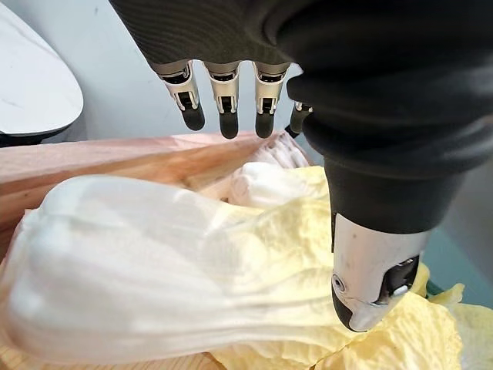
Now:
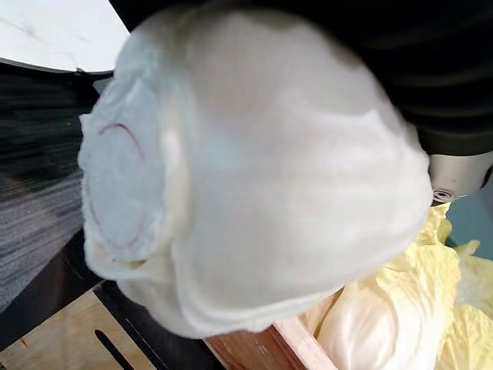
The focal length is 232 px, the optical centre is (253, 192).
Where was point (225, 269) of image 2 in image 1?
out of view
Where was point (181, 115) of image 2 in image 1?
out of view
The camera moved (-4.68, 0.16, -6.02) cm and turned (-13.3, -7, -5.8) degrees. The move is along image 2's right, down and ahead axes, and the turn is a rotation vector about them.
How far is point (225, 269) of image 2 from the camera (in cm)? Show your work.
In image 1: out of view, so can't triangulate
Depth ≈ 6.6 cm
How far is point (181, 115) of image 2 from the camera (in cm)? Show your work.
In image 1: out of view, so can't triangulate
Depth ≈ 6.0 cm
